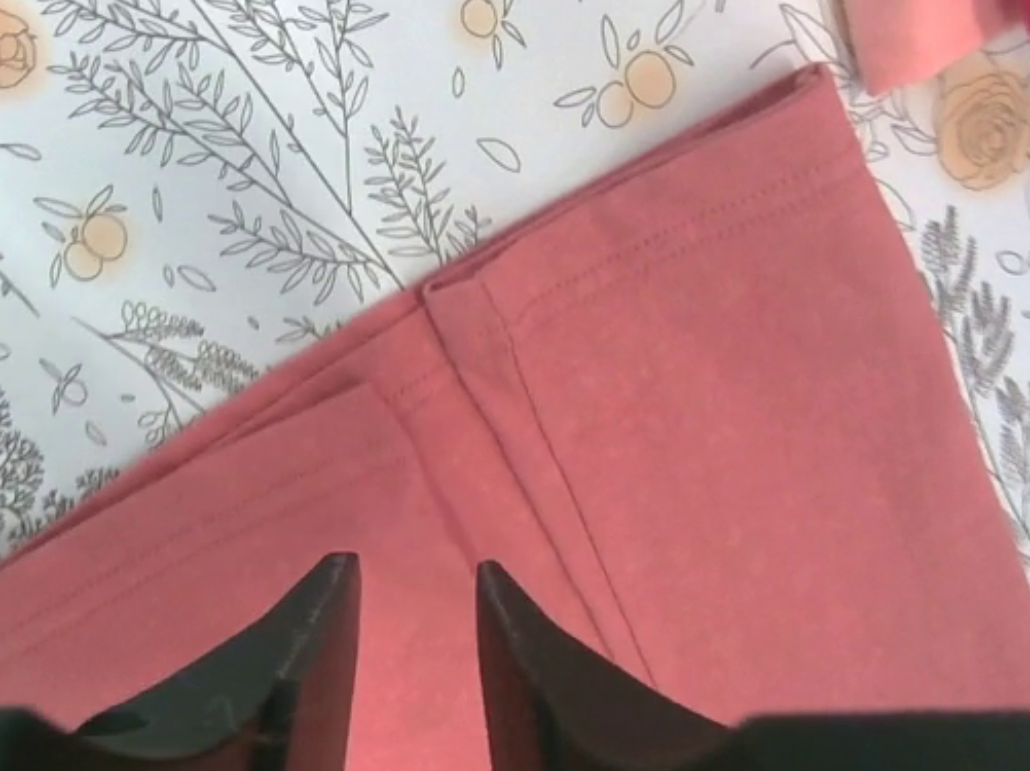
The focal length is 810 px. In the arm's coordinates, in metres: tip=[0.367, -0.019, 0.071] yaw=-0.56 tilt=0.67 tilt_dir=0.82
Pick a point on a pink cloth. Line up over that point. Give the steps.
Pink cloth: at (911, 25)
Where the gripper would land: (379, 503)
Offset right in the picture ≈ 0.114 m
Offset up in the picture ≈ 0.109 m
Picture right, in the arm's axes = (cos(yaw), sin(yaw)) = (cos(-0.56), sin(-0.56)) = (0.847, -0.531)
Picture up, in the arm's axes = (-sin(yaw), cos(yaw)) = (0.531, 0.847)
Move = offset right * picture right + offset up * picture up = 0.114 * (0.847, -0.531) + 0.109 * (0.531, 0.847) = (0.154, 0.032) m
Target = tip + move = (0.367, -0.019) + (0.154, 0.032) = (0.521, 0.013) m
Length of the move = sqrt(0.154^2 + 0.032^2) = 0.157 m
Lined up before the move (within 0.02 m)? 0.157 >= 0.02, so no
